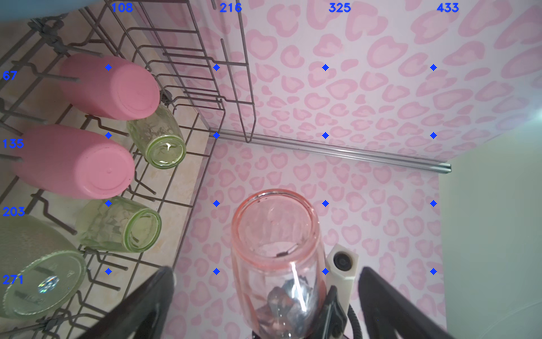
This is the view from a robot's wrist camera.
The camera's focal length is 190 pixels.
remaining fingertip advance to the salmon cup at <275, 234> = 3.1 centimeters
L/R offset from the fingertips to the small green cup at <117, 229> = left 20.5 centimeters
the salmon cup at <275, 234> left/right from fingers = right 0.9 centimeters
